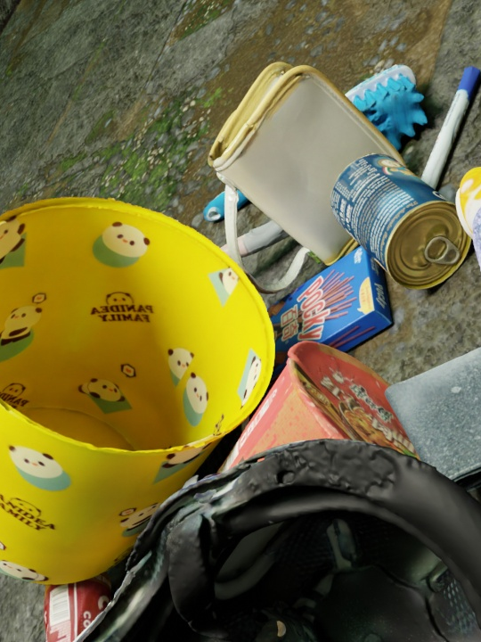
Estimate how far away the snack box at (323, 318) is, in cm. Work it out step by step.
Opposite edges: (275, 347), (386, 280)
Real size across the view ≈ 11.4 cm
Size in the image = √((386 - 275)² + (347 - 280)²) = 130 px
Focal length ≈ 820 px
Depth = focal length × real size / size in the image = 820 × 11.4 / 130 = 71.9 cm
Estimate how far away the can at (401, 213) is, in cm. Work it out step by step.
Opposite edges: (348, 164), (454, 272)
Real size across the view ≈ 12.4 cm
Size in the image = √((454 - 348)² + (272 - 164)²) = 151 px
Depth = focal length × real size / size in the image = 820 × 12.4 / 151 = 67.3 cm
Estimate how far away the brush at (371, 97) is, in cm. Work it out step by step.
Opposite edges: (204, 220), (415, 79)
Real size across the view ≈ 26.7 cm
Size in the image = √((415 - 204)² + (220 - 79)²) = 254 px
Depth = focal length × real size / size in the image = 820 × 26.7 / 254 = 86.2 cm
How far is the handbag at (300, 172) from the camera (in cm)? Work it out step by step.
Opposite edges: (227, 252), (366, 118)
Real size across the view ≈ 17.3 cm
Size in the image = √((366 - 227)² + (252 - 118)²) = 193 px
Depth = focal length × real size / size in the image = 820 × 17.3 / 193 = 73.5 cm
